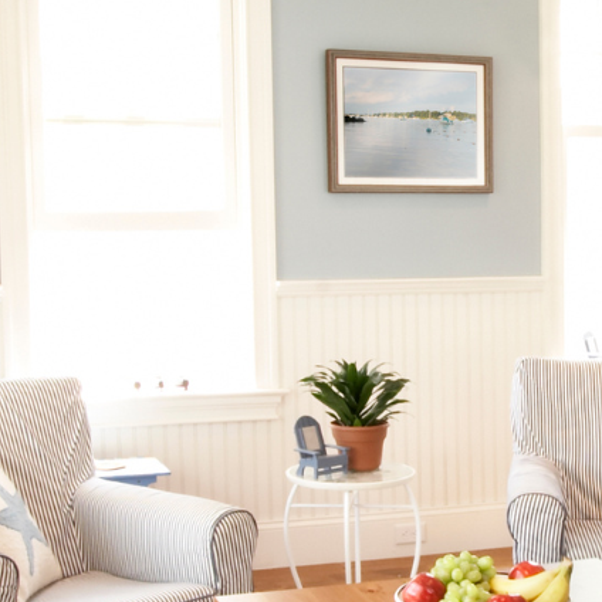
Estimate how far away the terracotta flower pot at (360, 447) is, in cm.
406.2
